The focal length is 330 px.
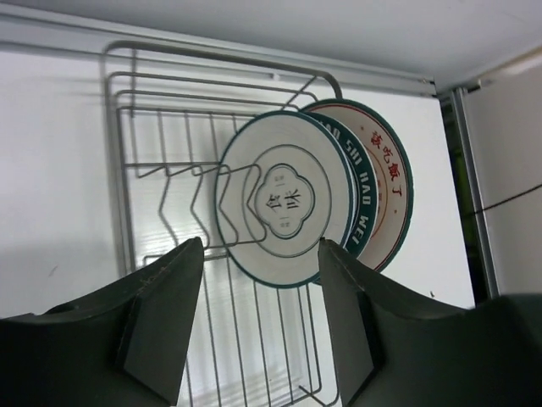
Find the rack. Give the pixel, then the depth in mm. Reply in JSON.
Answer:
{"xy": [136, 170], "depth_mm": 357}

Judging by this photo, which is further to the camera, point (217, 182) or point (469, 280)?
point (469, 280)

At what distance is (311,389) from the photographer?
1.434ft

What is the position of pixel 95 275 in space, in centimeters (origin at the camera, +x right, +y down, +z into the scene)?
(-17.8, 7.1, 32.7)

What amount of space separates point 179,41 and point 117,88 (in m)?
0.101

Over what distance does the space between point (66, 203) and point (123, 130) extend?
95 mm

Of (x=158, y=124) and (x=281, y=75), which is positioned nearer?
(x=158, y=124)

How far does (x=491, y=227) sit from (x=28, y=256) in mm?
921

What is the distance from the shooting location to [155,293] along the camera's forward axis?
0.294 feet

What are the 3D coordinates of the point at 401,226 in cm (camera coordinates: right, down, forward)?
(11.4, 2.1, 29.7)

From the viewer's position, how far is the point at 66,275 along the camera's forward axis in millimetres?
315

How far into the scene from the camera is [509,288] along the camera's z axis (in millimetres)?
791

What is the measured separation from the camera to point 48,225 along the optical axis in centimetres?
31.2

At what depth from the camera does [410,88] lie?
0.635m

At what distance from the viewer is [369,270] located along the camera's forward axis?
0.102 metres

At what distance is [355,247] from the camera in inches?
12.36

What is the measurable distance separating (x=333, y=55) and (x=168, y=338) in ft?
1.819

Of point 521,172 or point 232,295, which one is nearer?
point 232,295
